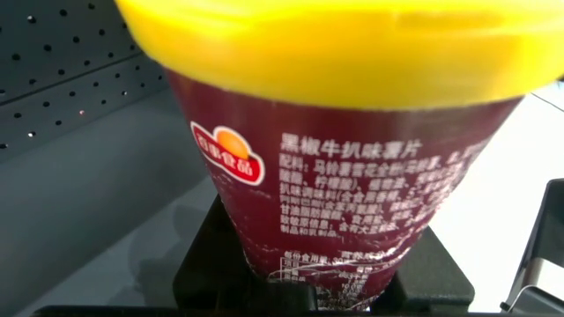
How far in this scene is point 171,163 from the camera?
1.015 ft

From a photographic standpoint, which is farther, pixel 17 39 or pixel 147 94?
pixel 147 94

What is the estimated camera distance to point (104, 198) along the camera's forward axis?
0.270m

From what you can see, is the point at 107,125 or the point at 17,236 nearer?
the point at 17,236

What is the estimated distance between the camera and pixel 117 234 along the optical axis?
25.0 cm

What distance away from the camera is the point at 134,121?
13.38 inches

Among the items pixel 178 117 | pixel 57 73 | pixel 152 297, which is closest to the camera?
pixel 152 297

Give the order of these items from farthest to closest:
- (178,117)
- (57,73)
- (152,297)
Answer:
(178,117) > (57,73) > (152,297)

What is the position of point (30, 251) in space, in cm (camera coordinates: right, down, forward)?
(-20.2, 7.2, 23.1)

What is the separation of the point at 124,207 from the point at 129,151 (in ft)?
0.235

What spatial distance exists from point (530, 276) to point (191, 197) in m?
0.435

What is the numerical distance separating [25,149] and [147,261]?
18.1 cm

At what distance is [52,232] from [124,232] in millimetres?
57

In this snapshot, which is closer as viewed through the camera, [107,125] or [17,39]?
[17,39]

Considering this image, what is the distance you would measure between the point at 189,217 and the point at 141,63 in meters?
0.198

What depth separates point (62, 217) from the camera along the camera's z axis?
0.252 m

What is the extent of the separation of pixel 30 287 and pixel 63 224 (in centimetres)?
5.2

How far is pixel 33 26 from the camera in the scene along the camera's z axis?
24.7 cm

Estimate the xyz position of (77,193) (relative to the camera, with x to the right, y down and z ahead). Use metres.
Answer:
(-0.192, 0.030, 0.270)

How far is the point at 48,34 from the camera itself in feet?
0.847

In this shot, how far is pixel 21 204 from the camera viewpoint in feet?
0.835

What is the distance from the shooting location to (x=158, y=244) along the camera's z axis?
0.251 meters

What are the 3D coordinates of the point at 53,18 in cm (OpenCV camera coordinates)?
(-20.2, -12.5, 25.4)
